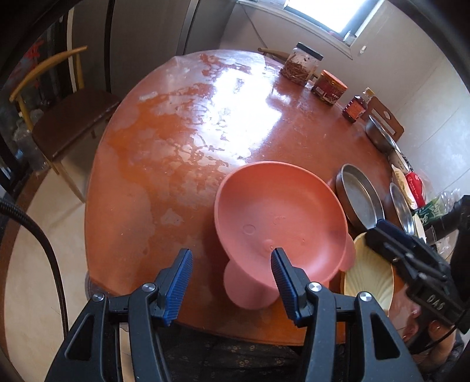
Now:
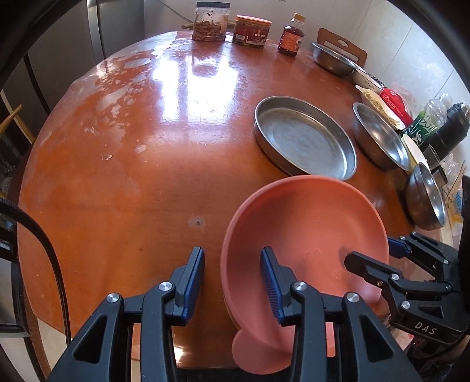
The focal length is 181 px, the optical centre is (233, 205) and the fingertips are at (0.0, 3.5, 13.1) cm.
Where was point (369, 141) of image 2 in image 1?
[394, 214]
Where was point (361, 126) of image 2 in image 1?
[391, 202]
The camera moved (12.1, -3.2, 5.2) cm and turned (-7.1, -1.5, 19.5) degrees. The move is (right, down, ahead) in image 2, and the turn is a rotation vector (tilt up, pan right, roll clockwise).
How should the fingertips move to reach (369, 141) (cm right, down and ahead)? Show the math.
Match in image 1: (394, 214)
Lens distortion: too large to triangulate
Depth by eye ≈ 19.5 cm
Right of the camera ≈ 19.9 cm
Down from the camera ≈ -9.3 cm
Offset = (right, down, depth) - fingertips = (19.9, -9.3, 19.5) - (0.0, 3.5, 13.1) = (19.9, -12.8, 6.4) cm
Between the fingers? no
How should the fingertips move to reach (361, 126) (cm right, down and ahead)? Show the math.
Match in image 1: (391, 202)
Lens distortion: too large to triangulate
Depth by eye ≈ 19.7 cm
Right of the camera ≈ 18.8 cm
Down from the camera ≈ -11.6 cm
Offset = (right, down, depth) - fingertips = (18.8, -11.6, 19.7) - (0.0, 3.5, 13.1) = (18.8, -15.1, 6.6) cm
Between the fingers? no
